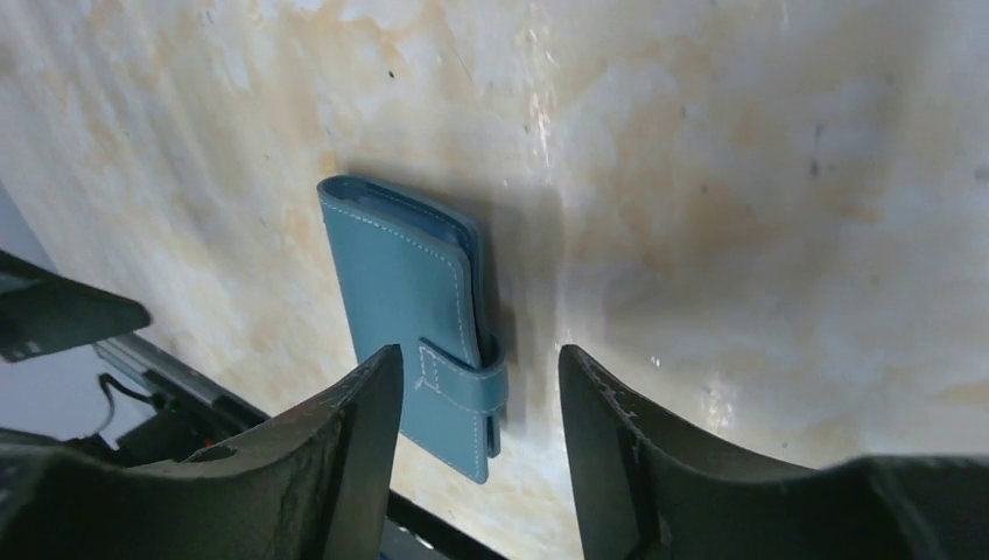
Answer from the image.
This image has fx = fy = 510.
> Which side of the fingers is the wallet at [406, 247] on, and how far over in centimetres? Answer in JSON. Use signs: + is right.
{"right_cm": -2.3}
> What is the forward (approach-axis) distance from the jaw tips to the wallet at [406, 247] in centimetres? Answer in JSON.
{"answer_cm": 2.7}
